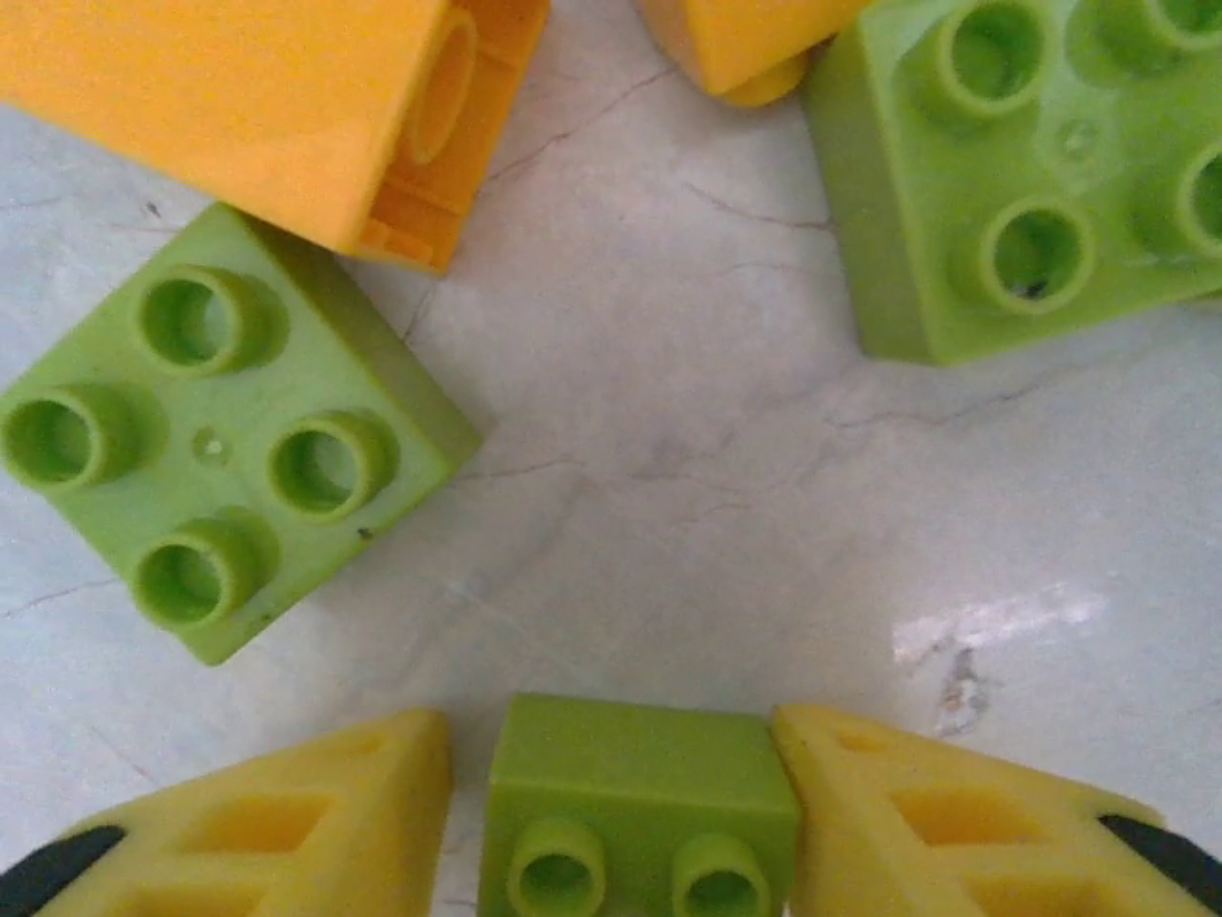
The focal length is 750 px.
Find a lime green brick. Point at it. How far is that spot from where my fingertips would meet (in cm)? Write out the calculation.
Where the fingertips would meet: at (606, 744), depth: about 9.3 cm
Lime green brick: at (640, 803), depth: about 7.3 cm
Forward = object depth - fingertip depth = 7.3 - 9.3 = -2.0 cm
Right of the fingertips: about 0.3 cm
Down from the fingertips: about -0.2 cm
Straight-line distance = sqrt(forward^2 + right^2 + down^2) = sqrt((-2.0)^2 + 0.3^2 + (-0.2)^2) = 2.0 cm
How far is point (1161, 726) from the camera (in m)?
0.093
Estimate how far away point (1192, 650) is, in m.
0.091
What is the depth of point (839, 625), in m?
0.090
